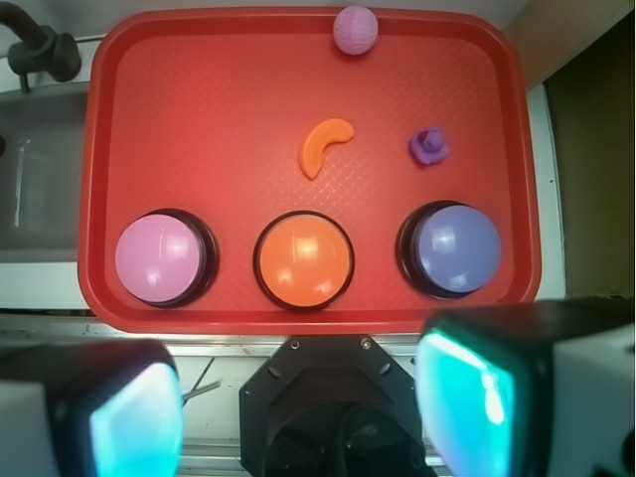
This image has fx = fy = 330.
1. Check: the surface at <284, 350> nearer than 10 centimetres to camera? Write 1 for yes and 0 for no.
0
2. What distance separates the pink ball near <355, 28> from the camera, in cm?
About 28.5 centimetres from the camera.
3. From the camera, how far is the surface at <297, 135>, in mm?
The camera is 300 millimetres from the surface at <297, 135>.
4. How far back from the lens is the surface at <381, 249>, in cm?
29.3 centimetres.
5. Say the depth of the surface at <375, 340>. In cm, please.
Around 28.5 centimetres.
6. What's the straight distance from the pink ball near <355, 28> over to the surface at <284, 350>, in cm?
Estimated: 28.7 centimetres.
